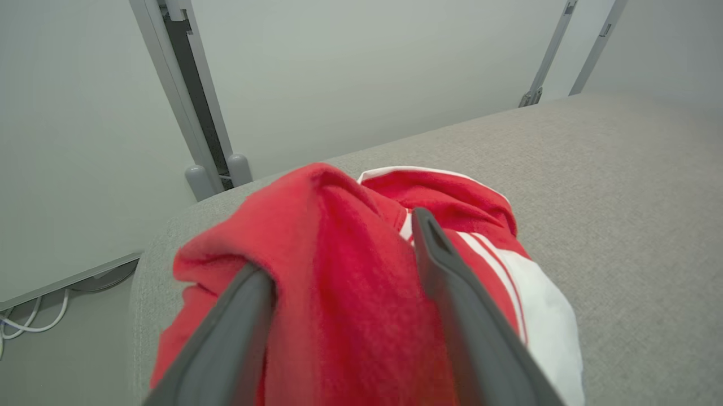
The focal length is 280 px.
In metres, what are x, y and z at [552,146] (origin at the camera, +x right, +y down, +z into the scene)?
(0.280, -0.078, 0.393)

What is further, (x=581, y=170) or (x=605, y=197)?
(x=581, y=170)

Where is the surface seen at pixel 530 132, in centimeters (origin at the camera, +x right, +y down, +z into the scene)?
(27.2, -10.8, 43.1)

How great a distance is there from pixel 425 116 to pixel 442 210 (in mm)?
677

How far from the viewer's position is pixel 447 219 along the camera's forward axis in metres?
0.194

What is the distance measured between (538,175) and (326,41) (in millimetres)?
437

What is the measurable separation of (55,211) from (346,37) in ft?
1.989

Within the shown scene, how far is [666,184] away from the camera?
0.334 m

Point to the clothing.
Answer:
(339, 327)

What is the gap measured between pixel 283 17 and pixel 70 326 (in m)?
0.738

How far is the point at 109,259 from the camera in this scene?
21.74 inches

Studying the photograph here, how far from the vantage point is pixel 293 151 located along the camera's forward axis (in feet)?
2.110

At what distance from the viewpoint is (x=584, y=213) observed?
0.931 ft

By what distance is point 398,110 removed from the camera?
0.736 m

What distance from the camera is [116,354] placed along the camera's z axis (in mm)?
499

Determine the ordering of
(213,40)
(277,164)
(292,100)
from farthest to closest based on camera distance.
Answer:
1. (277,164)
2. (292,100)
3. (213,40)

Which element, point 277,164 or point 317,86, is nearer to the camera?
point 317,86

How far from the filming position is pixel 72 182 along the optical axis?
437 millimetres
